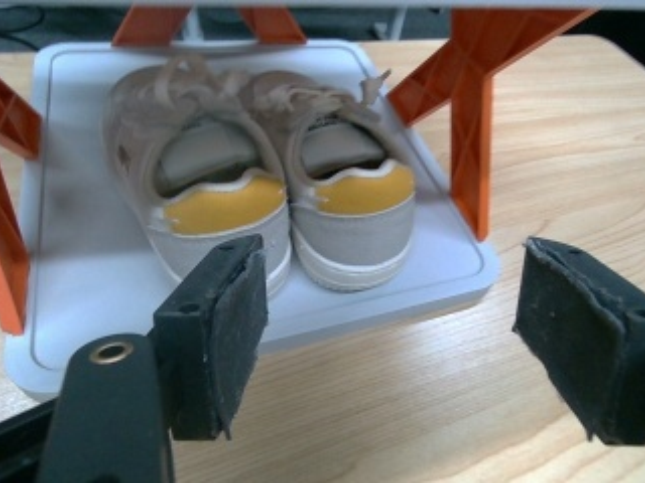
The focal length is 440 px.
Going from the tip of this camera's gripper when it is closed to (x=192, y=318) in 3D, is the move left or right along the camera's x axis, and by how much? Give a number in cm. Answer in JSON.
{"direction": "left", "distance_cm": 3.7}

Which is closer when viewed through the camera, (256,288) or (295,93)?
(256,288)

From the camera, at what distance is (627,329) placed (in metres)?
0.066

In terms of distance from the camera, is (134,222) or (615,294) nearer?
(615,294)

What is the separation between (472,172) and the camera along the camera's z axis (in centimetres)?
24.8

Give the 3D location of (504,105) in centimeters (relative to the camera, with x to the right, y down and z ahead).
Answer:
(16.0, -11.9, 37.2)

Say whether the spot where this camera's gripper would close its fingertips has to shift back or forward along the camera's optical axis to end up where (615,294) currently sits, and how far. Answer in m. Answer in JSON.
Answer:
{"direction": "back", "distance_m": 0.041}

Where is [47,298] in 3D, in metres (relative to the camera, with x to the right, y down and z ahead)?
(-0.124, 0.026, 0.205)

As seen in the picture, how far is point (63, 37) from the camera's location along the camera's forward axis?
1472mm

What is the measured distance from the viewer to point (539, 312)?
0.091m

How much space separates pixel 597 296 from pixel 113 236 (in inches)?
8.66

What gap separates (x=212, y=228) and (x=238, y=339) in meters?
0.093

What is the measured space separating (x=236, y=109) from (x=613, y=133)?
0.343m

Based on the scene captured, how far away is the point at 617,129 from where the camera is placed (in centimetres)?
37.3

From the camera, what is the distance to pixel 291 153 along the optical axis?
0.199 metres

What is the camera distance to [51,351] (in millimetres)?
191

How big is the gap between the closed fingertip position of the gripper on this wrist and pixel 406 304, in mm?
116

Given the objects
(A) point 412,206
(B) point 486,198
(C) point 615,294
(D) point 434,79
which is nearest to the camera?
(C) point 615,294

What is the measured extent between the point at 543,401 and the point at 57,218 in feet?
0.861

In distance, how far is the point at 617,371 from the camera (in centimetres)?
6.7

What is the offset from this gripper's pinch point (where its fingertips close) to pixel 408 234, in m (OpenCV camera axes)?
(0.024, -0.011, 0.097)

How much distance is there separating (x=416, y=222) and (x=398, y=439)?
12.2 cm

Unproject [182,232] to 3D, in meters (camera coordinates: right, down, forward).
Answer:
(-0.054, -0.004, 0.173)

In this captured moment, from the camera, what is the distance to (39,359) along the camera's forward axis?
0.187 metres

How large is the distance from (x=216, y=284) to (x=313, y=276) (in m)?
0.139

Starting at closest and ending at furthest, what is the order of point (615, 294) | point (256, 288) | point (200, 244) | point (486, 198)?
point (615, 294), point (256, 288), point (200, 244), point (486, 198)
